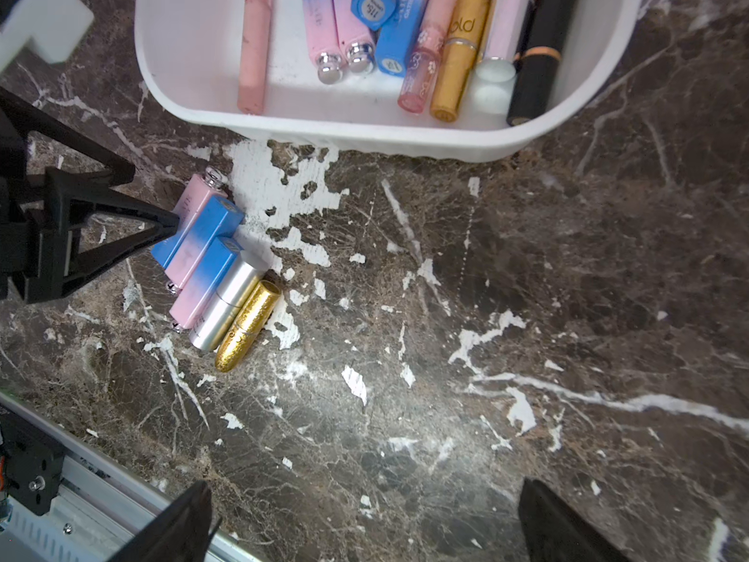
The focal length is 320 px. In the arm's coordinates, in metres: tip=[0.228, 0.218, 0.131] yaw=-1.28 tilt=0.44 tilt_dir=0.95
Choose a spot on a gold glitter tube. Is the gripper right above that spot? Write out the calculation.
Gold glitter tube: at (251, 318)
Where the gripper would land: (419, 346)
Offset right in the image ≈ -0.115 m
Offset up in the image ≈ 0.013 m
Image right, in the arm's axes = (cos(yaw), sin(yaw)) = (cos(-1.28), sin(-1.28)) = (0.287, -0.958)
Image up, in the arm's axes = (-sin(yaw), cos(yaw)) = (0.958, 0.287)
Move = offset right · image right + offset up · image up = -0.115 · (0.287, -0.958) + 0.013 · (0.958, 0.287) = (-0.021, 0.114) m
Goal = tip + move = (0.228, 0.218) + (-0.021, 0.114) = (0.207, 0.332) m
Distance to move = √((-0.021)² + 0.114²) = 0.116 m
Lined up (within 0.02 m)? 0.116 ≥ 0.02, so no
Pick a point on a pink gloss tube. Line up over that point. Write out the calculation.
Pink gloss tube: at (430, 42)
Where the gripper would land: (419, 346)
Offset right in the image ≈ 0.004 m
Offset up in the image ≈ 0.170 m
Image right, in the arm's axes = (cos(yaw), sin(yaw)) = (cos(-1.28), sin(-1.28)) = (0.287, -0.958)
Image up, in the arm's axes = (-sin(yaw), cos(yaw)) = (0.958, 0.287)
Move = offset right · image right + offset up · image up = 0.004 · (0.287, -0.958) + 0.170 · (0.958, 0.287) = (0.164, 0.045) m
Goal = tip + move = (0.228, 0.218) + (0.164, 0.045) = (0.392, 0.263) m
Distance to move = √(0.164² + 0.045²) = 0.170 m
Lined up before moving (within 0.02 m)? 0.170 ≥ 0.02, so no
